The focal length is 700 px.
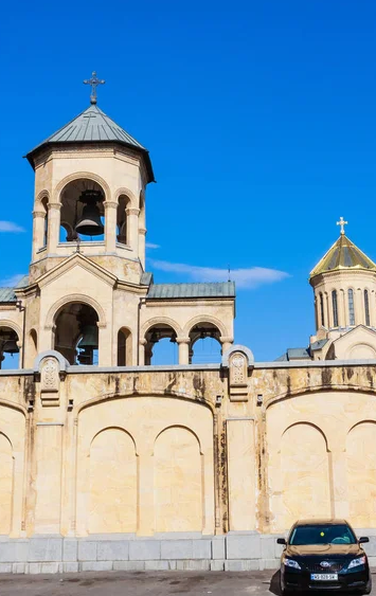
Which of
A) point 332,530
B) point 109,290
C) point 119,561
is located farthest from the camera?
point 109,290

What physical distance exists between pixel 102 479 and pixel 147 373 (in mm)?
3243

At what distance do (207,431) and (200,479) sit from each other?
1.33 meters

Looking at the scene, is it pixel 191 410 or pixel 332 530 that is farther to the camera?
pixel 191 410

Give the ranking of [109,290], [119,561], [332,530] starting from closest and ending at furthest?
[332,530] < [119,561] < [109,290]

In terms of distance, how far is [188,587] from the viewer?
16.1m

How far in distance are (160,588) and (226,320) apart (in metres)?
14.9

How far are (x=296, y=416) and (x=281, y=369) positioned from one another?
4.51 ft

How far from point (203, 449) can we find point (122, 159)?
47.7 ft

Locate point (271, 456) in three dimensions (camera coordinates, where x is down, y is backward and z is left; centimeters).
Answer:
(442, -1943, -232)

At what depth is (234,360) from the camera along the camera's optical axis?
1953 cm

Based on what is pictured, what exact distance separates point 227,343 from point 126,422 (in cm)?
996

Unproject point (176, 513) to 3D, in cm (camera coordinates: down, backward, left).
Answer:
(601, -1944, 32)

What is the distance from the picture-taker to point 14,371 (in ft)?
65.9

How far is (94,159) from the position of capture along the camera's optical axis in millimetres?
29258

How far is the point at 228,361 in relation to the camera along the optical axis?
19575mm

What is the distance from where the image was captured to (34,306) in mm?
28255

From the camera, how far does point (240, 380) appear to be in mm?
19391

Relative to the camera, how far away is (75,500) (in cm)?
1946

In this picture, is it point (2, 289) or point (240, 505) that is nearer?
point (240, 505)

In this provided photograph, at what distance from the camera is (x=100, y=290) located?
27.5 metres

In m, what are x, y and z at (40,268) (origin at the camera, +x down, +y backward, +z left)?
(-1.21, -28.58, 6.03)

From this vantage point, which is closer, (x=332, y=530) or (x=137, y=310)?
(x=332, y=530)
